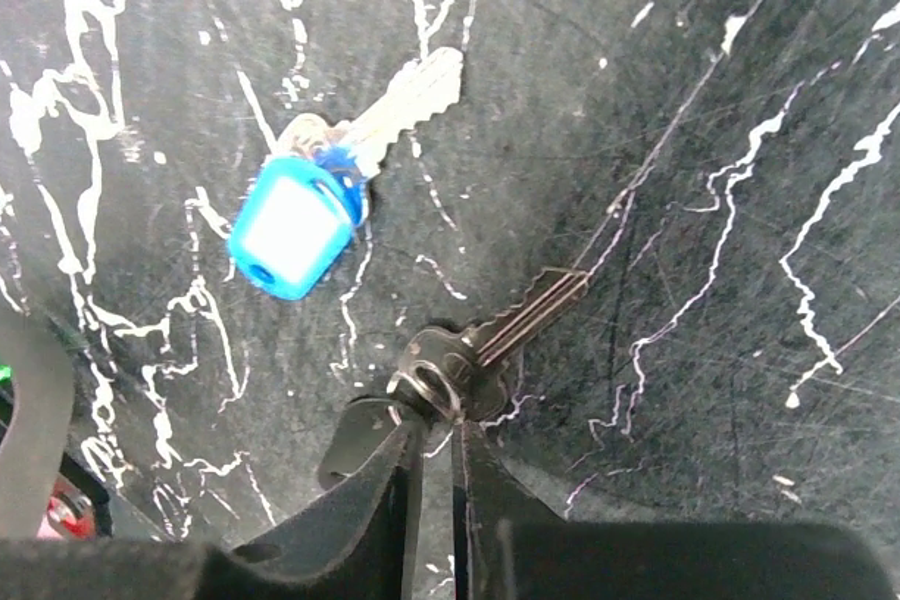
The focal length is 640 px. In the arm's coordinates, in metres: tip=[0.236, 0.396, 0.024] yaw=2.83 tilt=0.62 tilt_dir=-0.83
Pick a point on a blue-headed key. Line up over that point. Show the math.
Blue-headed key: at (308, 205)
Going straight down, the gripper lands at: (437, 431)
Error right in the picture ≈ -0.025 m
Error up in the picture ≈ 0.052 m
Picture right, in the arm's axes = (cos(yaw), sin(yaw)) = (cos(2.83), sin(2.83)) = (-0.952, 0.307)
Picture up, in the arm's axes = (-sin(yaw), cos(yaw)) = (-0.307, -0.952)
Move = error right × picture right + error up × picture up = -0.025 × (-0.952, 0.307) + 0.052 × (-0.307, -0.952) = (0.008, -0.057) m
New position = tip + move = (0.236, 0.396) + (0.008, -0.057) = (0.244, 0.339) m
Length of the move = √(0.008² + (-0.057)²) = 0.058 m
Lined up to begin with (within 0.02 m)? 0.058 ≥ 0.02, so no
